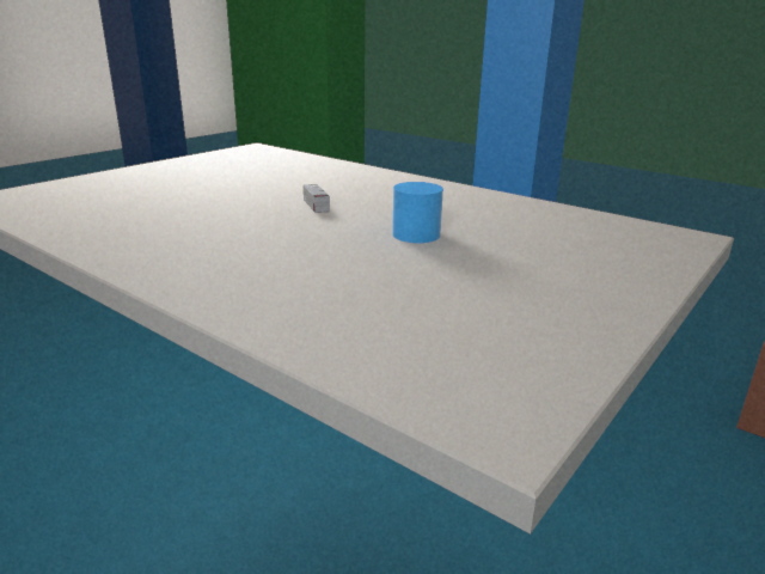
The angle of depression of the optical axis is 24 degrees.
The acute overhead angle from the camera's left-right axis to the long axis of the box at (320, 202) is 70 degrees.
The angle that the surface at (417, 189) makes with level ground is 1 degree.
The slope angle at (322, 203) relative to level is 90 degrees.
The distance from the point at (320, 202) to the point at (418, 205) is 172 millimeters.
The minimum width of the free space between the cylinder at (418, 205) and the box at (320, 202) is 115 millimeters.
